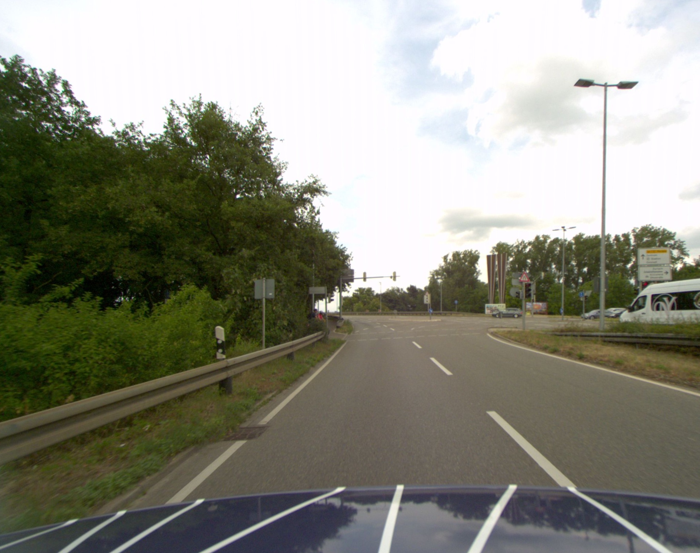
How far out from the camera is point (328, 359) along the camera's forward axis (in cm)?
1253

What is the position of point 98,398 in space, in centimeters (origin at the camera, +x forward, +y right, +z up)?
(674, -458, -230)

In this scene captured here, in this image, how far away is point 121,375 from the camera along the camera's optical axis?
6.25 meters

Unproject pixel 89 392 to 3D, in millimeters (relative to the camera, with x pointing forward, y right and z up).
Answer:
(6496, -4545, -2105)

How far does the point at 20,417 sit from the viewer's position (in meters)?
5.20

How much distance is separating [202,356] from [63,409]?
9.75 feet

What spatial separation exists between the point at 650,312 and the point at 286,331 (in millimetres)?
16018

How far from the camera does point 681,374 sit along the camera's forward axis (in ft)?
19.9

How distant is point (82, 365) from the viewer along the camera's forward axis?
5.93m

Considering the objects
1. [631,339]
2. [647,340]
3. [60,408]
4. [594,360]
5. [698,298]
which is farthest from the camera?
[698,298]

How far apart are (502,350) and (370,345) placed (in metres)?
6.96

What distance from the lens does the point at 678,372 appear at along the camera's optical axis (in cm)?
625

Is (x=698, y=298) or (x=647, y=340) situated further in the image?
(x=698, y=298)

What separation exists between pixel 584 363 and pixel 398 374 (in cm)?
507

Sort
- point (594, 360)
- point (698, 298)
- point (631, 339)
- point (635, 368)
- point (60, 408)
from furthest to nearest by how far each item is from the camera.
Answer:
point (698, 298)
point (631, 339)
point (594, 360)
point (635, 368)
point (60, 408)

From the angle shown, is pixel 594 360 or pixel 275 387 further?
pixel 594 360

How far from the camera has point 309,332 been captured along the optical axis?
1557 centimetres

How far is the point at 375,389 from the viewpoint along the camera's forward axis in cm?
708

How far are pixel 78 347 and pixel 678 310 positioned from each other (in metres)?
18.9

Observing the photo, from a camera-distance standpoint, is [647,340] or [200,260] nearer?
[647,340]

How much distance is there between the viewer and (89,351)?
5.97 metres

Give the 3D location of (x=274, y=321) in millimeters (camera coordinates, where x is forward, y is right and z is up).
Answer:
(11549, -2425, -1551)

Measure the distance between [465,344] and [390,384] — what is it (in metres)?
8.39
